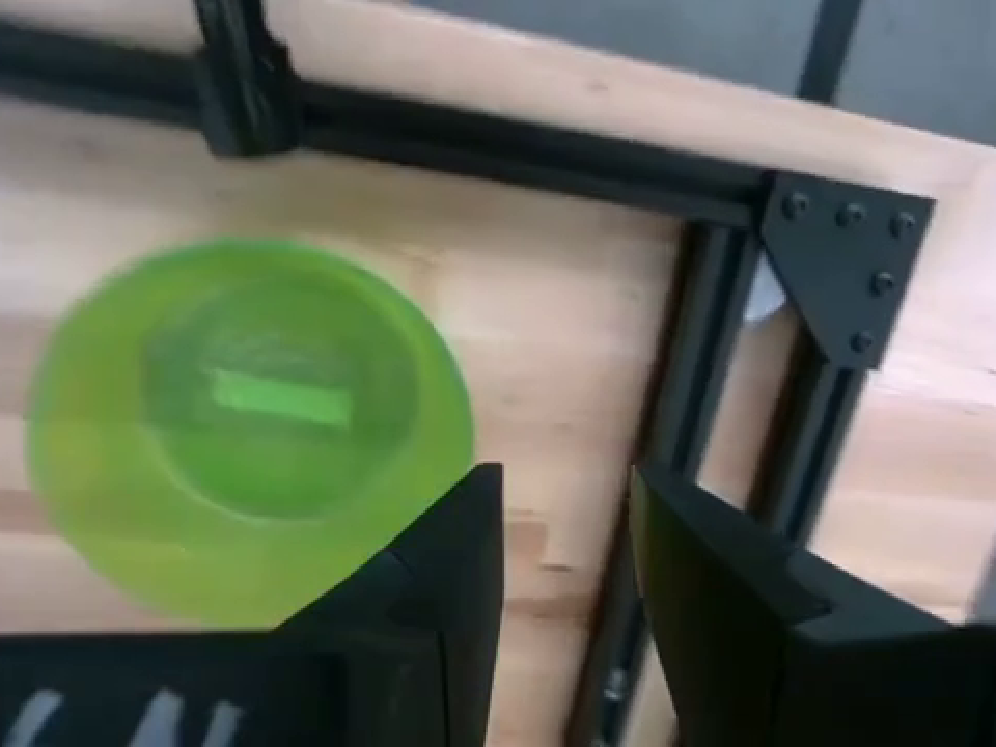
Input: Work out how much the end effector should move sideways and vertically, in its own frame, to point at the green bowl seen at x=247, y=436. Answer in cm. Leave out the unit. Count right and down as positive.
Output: [-10.3, 4.7]
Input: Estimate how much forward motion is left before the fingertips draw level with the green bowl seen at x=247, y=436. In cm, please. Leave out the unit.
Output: 11.5
